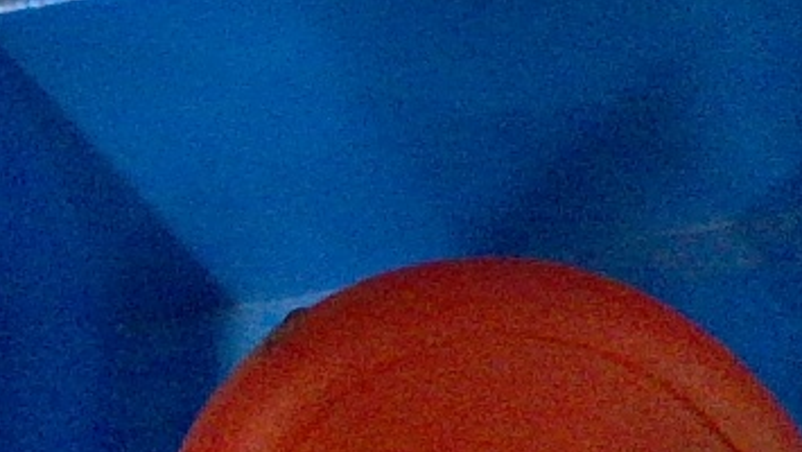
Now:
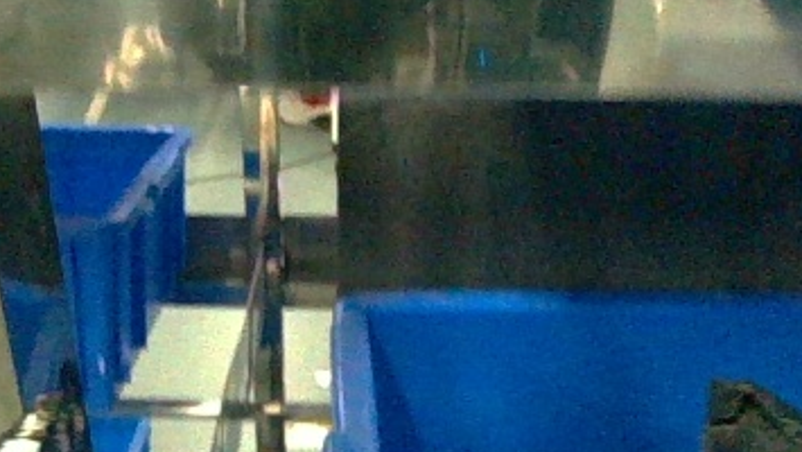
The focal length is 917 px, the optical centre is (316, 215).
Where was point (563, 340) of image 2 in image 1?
[282, 14]
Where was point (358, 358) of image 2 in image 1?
out of view
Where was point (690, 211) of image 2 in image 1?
out of view
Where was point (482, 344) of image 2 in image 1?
[166, 40]
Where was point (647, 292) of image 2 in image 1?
out of view
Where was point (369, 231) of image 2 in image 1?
out of view
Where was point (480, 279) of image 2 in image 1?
out of view
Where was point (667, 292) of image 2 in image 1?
out of view
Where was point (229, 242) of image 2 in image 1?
out of view
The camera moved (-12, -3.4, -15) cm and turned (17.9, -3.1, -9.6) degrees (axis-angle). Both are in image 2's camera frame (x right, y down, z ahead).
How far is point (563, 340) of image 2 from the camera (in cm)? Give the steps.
In image 1: (282, 14)
Lens distortion: small
Corrected for the turn = (282, 14) rotated by (-17.9, 3.1, 9.6) degrees = (341, 304)
Disparity in x = 341 - 563 = -222 px
Pixels from centre = 341 - 316 = 25 px
Depth = (focal length * move right - pixels from centre * move ahead) / disparity = (917 * (-12) - 25 * (-15)) / (-222) = (-11004 - (-375)) / (-222) = -10629 / (-222) = 47.9 cm
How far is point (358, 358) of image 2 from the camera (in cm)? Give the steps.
In image 1: out of view, so can't triangulate
Depth ≈ 43.3 cm
